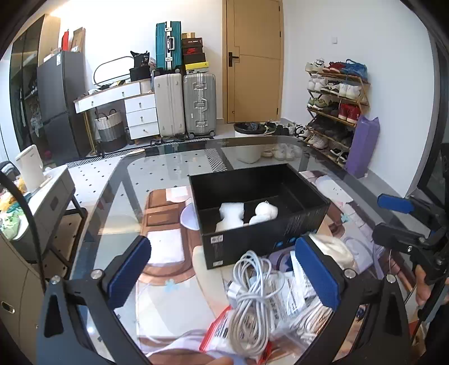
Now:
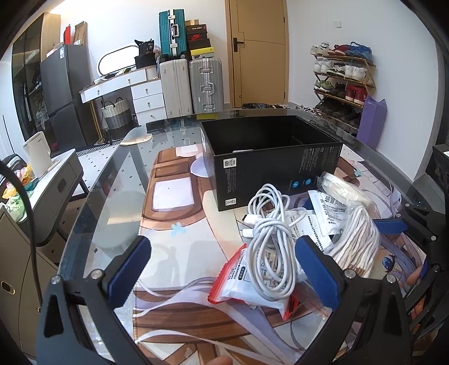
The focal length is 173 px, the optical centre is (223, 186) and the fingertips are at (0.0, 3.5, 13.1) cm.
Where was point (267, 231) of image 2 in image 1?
[247, 304]
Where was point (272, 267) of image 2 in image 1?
[250, 328]
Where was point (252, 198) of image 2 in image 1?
[237, 261]
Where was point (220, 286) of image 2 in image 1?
[208, 341]
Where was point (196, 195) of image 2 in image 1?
[186, 250]
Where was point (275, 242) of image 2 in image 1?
[254, 309]
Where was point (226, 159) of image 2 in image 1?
[214, 236]
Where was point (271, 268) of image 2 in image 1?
[249, 330]
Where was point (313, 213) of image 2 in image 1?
[293, 275]
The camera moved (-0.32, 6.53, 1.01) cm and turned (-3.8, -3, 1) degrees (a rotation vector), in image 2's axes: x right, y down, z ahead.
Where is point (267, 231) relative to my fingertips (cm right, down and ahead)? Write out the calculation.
Match in image 1: (247, 304)
Lens distortion: too large to triangulate
Depth ≈ 12.8 cm
Right of the camera ≈ 3.4 cm
Down from the camera ≈ 3.5 cm
From the fingertips = (right, down, depth) - fingertips = (3.4, 3.5, 12.8) - (0.0, 3.5, 13.1) = (3.4, 0.0, -0.3) cm
Between the fingers? maybe
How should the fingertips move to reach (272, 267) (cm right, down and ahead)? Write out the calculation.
Match in image 1: (250, 328)
Lens distortion: too large to triangulate
Depth ≈ 11.7 cm
Right of the camera ≈ 3.7 cm
Down from the camera ≈ 6.1 cm
From the fingertips = (right, down, depth) - fingertips = (3.7, 6.1, 11.7) - (0.0, 3.5, 13.1) = (3.7, 2.6, -1.4) cm
Between the fingers? no
